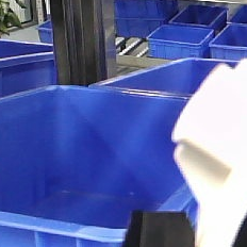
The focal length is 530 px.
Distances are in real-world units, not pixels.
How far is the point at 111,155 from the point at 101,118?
5.6 cm

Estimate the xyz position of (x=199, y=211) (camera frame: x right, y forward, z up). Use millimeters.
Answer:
(15, 102, -17)

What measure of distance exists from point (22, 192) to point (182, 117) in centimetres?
62.6

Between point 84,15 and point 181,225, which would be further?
point 84,15

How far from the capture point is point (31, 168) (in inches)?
28.58

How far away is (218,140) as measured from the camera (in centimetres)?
10.1

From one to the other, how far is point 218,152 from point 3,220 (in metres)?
0.237

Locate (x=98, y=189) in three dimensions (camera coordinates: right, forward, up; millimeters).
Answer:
(-35, 771, -96)

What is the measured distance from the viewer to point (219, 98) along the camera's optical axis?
0.343 feet

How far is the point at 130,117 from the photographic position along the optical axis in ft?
2.337

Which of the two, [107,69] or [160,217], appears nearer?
[160,217]

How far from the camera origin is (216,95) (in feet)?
0.347

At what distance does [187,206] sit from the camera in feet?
1.226

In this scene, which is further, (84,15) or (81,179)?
(84,15)

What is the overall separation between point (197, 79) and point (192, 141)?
1.029 metres

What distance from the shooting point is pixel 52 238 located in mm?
314

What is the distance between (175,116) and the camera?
687mm

